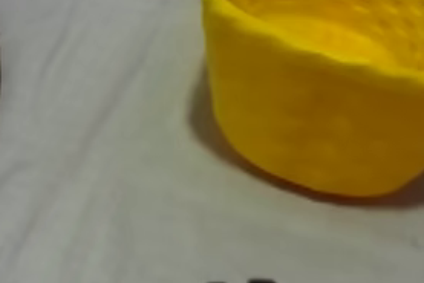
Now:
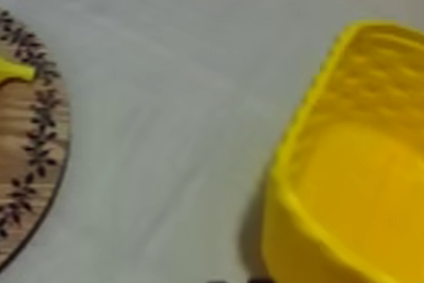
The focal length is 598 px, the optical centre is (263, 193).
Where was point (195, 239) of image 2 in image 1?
[143, 126]
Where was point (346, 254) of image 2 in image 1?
[297, 41]
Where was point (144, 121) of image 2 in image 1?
[72, 42]
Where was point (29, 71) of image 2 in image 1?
out of view
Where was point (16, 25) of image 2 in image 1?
out of view
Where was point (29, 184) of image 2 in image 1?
out of view
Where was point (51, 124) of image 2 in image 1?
out of view
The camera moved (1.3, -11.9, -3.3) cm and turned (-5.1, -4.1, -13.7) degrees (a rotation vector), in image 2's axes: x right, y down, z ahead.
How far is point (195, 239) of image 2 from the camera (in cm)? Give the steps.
Same point in image 1: (143, 126)
Lens distortion: small
With the camera's turn undone = (143, 126) rotated by (5.1, 4.1, 13.7) degrees = (211, 51)
Parallax in y = 51 - 239 = -188 px
Pixels from centre = 51 - 193 = -142 px
Depth = (focal length * move down - pixels from centre * move ahead) / parallax = (598 * (-11.9) - (-142) * (-3.3)) / (-188) = (-7116.2 - 468.6) / (-188) = -7584.8 / (-188) = 40.3 cm
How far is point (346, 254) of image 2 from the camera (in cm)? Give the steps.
Same point in image 1: (297, 41)
Lens distortion: small
With the camera's turn undone = (297, 41) rotated by (5.1, 4.1, 13.7) degrees = (384, 0)
Parallax in y = 0 - 254 = -254 px
Pixels from centre = 0 - 193 = -193 px
Depth = (focal length * move down - pixels from centre * move ahead) / parallax = (598 * (-11.9) - (-193) * (-3.3)) / (-254) = (-7116.2 - 636.9) / (-254) = -7753.1 / (-254) = 30.5 cm
